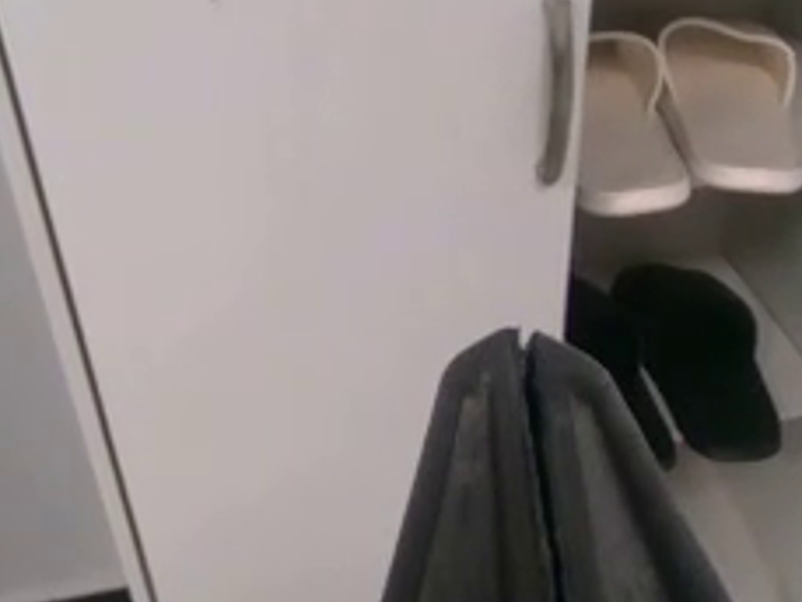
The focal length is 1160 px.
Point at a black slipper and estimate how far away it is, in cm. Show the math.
Position in the image: (688, 313)
Edges: (655, 382), (754, 337)
Span in the image = √((754 - 655)² + (382 - 337)²) = 109 px
Actual span ≈ 7.7 cm
Distance from the camera = focal length × actual span / span in the image = 1160 × 7.7 / 109 = 81.9 cm
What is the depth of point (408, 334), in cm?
57.9
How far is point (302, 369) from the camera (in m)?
0.57
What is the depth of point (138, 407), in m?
0.56
